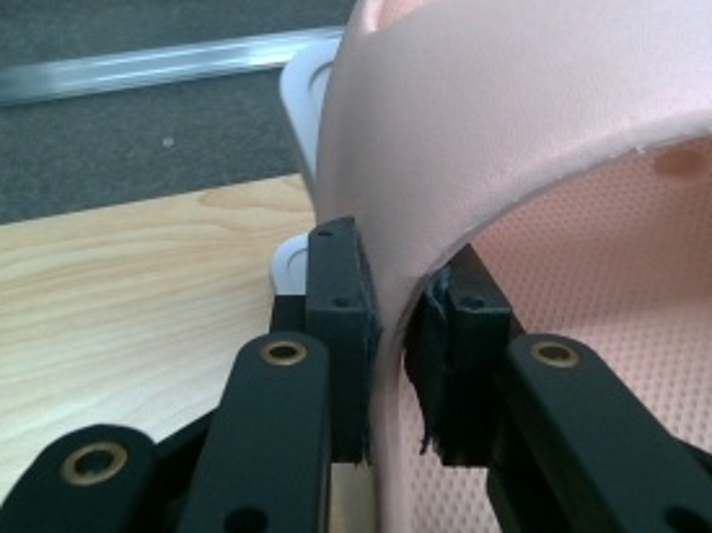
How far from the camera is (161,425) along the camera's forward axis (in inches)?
11.61

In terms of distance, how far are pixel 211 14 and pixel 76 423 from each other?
1.152 m

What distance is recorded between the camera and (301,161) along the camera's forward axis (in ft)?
0.578

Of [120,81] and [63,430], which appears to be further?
[120,81]

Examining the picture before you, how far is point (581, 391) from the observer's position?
0.069 metres

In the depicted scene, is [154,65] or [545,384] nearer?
[545,384]

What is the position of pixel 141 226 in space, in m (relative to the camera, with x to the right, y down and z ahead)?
(-0.131, -0.024, 0.334)

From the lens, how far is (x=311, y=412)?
0.209ft

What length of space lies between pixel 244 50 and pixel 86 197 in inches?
18.11

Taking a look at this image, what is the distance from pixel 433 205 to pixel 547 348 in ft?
0.088

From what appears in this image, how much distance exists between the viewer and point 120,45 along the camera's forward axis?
115.9cm

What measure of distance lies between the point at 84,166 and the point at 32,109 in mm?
174

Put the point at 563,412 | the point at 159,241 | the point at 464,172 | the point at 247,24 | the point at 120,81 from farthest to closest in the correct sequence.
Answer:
the point at 247,24
the point at 120,81
the point at 159,241
the point at 464,172
the point at 563,412

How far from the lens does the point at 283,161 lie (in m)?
1.112

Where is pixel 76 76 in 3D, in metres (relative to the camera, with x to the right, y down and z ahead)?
(-0.573, -0.390, 1.113)

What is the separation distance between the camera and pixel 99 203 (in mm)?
1021

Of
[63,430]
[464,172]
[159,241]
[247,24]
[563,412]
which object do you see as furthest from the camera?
[247,24]

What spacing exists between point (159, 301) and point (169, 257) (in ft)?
0.091

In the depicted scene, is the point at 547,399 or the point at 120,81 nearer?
the point at 547,399

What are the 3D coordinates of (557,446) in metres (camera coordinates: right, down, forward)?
(0.022, 0.019, 0.062)

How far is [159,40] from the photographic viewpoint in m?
1.178

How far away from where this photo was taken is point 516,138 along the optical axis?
0.083 metres

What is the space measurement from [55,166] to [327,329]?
44.42 inches
